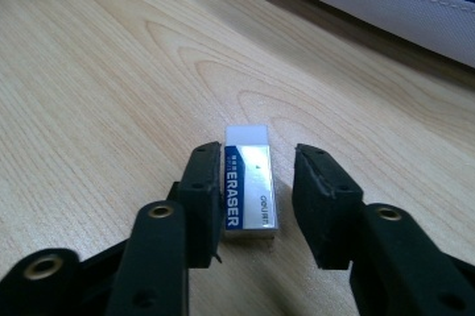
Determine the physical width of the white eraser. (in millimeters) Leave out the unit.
15

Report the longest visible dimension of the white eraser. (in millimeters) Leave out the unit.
38

